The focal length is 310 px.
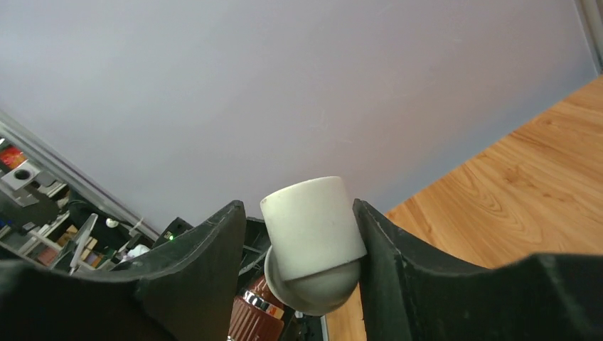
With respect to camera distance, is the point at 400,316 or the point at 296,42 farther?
the point at 296,42

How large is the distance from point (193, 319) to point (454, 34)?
0.670 metres

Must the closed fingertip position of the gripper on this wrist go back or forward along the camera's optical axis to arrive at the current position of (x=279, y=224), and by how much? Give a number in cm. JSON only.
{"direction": "back", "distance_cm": 3.5}

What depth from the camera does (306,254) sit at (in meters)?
0.108

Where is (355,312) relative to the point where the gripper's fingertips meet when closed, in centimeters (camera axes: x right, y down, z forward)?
(11.0, 24.6, 40.9)

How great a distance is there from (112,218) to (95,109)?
0.258 m

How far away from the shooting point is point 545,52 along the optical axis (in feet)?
1.967

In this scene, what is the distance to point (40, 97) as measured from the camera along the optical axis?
0.615m

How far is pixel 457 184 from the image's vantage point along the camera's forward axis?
616 mm

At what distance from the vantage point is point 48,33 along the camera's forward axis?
1.852 feet

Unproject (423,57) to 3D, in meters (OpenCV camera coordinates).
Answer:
(0.247, -0.219, 0.599)

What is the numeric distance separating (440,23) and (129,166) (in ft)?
2.343

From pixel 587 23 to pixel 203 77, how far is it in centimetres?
74.1

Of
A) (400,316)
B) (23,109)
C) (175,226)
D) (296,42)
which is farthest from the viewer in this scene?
(23,109)

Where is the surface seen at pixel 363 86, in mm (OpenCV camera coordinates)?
(133, -168, 621)

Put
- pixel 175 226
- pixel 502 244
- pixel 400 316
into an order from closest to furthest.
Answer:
pixel 400 316 → pixel 175 226 → pixel 502 244

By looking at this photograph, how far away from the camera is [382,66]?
60.5 cm

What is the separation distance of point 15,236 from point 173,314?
180.48 inches

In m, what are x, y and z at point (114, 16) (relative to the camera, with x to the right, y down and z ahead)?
(-0.338, -0.279, 0.554)

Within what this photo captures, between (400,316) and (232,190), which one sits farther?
(232,190)

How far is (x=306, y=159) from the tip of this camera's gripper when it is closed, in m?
0.544

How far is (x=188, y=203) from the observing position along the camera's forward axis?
2.414 feet

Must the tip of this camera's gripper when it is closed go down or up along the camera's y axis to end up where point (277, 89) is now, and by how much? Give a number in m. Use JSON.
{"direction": "up", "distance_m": 0.178}

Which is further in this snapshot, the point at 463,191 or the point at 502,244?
the point at 463,191

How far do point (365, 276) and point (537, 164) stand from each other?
22.50 inches

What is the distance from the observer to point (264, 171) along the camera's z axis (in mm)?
703

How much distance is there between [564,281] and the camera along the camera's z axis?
3.3cm
